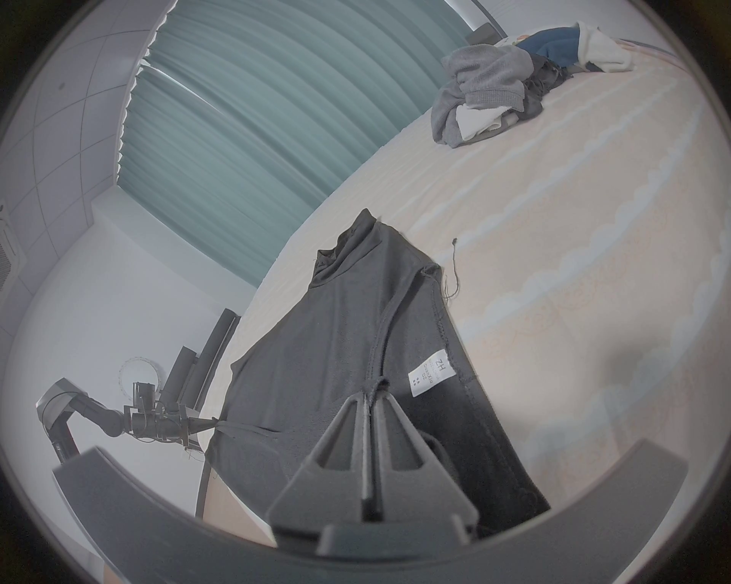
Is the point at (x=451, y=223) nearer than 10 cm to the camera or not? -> No.
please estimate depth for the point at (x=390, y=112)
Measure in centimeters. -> Around 106.0 cm.
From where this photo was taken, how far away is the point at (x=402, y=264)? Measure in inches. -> Around 7.9 in.
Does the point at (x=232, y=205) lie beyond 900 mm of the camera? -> Yes.
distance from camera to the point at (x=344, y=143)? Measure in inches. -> Around 48.9 in.
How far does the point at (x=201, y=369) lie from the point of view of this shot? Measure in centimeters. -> Around 165.2 cm.
